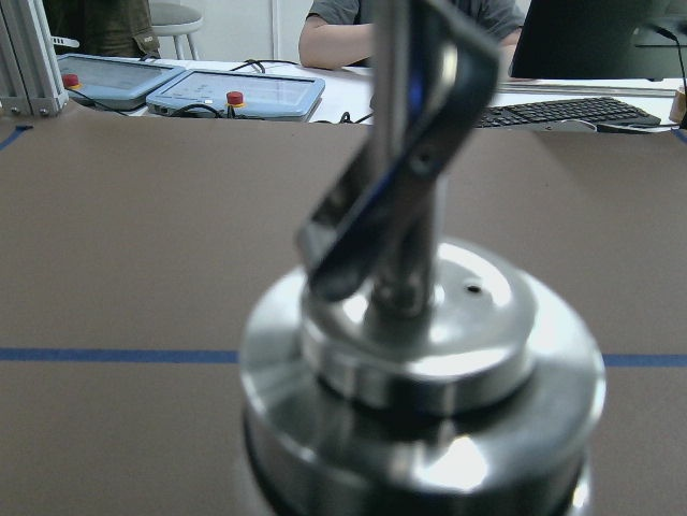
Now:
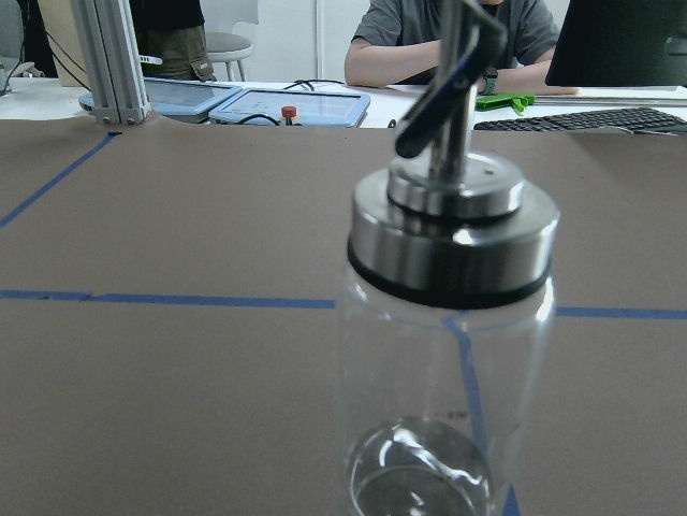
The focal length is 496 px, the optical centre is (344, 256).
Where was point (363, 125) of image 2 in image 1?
[316, 114]
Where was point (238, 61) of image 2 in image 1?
[188, 35]
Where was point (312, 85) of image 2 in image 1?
[263, 66]
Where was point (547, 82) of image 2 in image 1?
[512, 73]
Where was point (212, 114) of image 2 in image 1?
[149, 99]
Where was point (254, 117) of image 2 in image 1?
[194, 107]
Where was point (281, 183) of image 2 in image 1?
[215, 192]
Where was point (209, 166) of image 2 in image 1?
[133, 170]
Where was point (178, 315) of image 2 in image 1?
[72, 378]
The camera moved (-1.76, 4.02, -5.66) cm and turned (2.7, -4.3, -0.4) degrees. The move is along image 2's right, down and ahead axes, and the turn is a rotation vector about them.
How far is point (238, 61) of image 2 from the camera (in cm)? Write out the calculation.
Match in image 1: (188, 35)
Lens distortion: small
With the camera's turn undone = (188, 35) rotated by (-2.7, 4.3, 0.4) degrees = (232, 66)
Disparity in x = 232 - 238 = -6 px, too small to triangulate
Depth ≈ 209.7 cm
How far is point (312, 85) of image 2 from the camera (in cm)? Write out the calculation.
Match in image 1: (263, 66)
Lens distortion: small
With the camera's turn undone = (263, 66) rotated by (-2.7, 4.3, 0.4) degrees = (303, 94)
Disparity in x = 303 - 312 = -9 px, too small to triangulate
Depth ≈ 127.0 cm
